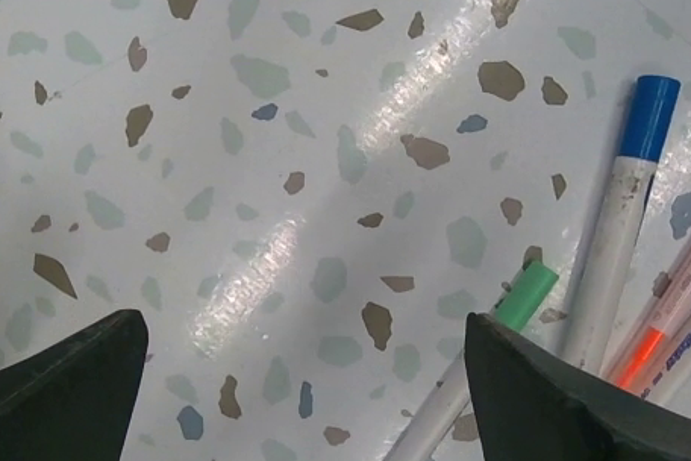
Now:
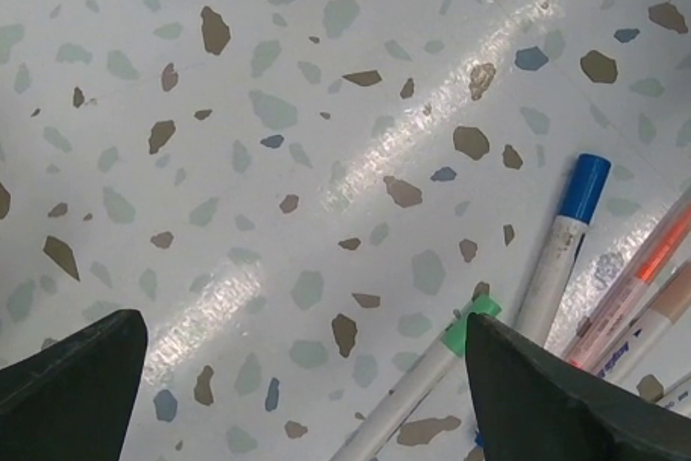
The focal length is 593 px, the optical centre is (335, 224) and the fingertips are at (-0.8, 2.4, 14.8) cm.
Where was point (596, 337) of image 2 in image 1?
[679, 296]
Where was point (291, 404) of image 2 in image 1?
[328, 408]
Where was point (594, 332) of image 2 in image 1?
[676, 291]
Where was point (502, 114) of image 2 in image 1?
[536, 40]
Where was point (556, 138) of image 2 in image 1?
[607, 61]
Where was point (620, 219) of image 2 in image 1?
out of view
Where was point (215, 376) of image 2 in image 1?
[240, 386]
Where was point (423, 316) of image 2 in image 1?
[467, 293]
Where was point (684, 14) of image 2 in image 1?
out of view
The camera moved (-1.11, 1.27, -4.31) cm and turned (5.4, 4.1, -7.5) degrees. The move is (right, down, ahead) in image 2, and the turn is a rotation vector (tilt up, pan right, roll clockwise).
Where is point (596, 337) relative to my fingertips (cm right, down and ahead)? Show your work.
In image 1: (679, 296)
Lens distortion: small
Corrected for the turn = (679, 296) rotated by (-5.4, -4.1, 7.5) degrees = (615, 391)
Parallax in y = 391 - 337 = 54 px
Pixels from centre = 391 - 224 = 167 px
Depth = (focal length · move down - pixels from centre · move ahead) / parallax = (593 · 1.27 - 167 · (-4.31)) / 54 = (753.11 - (-719.77)) / 54 = 1472.88 / 54 = 27.3 cm
Right of the camera = (x - centre x) · depth / focal length = (596 - 335) · 27.3 / 593 = 12.0 cm
Down from the camera = (y - centre y) · depth / focal length = (337 - 224) · 27.3 / 593 = 5.2 cm
Offset = (right, down, depth) - fingertips = (12.0, 5.2, 27.3) - (-0.8, 2.4, 14.8) = (12.8, 2.8, 12.5) cm
If I closed now, would that point be between the fingertips? no
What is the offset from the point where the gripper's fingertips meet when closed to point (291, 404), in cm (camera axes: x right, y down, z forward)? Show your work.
In image 1: (328, 408)
Lens distortion: small
Corrected for the turn = (328, 408) rotated by (-5.4, -4.1, 7.5) degrees = (256, 467)
Parallax in y = 467 - 404 = 63 px
Pixels from centre = 467 - 224 = 243 px
Depth = (focal length · move down - pixels from centre · move ahead) / parallax = (593 · 1.27 - 243 · (-4.31)) / 63 = (753.11 - (-1047.33)) / 63 = 1800.44 / 63 = 28.6 cm
Right of the camera = (x - centre x) · depth / focal length = (291 - 335) · 28.6 / 593 = -2.1 cm
Down from the camera = (y - centre y) · depth / focal length = (404 - 224) · 28.6 / 593 = 8.7 cm
Offset = (right, down, depth) - fingertips = (-2.1, 8.7, 28.6) - (-0.8, 2.4, 14.8) = (-1.3, 6.3, 13.8) cm
If I closed now, would that point be between the fingertips? no
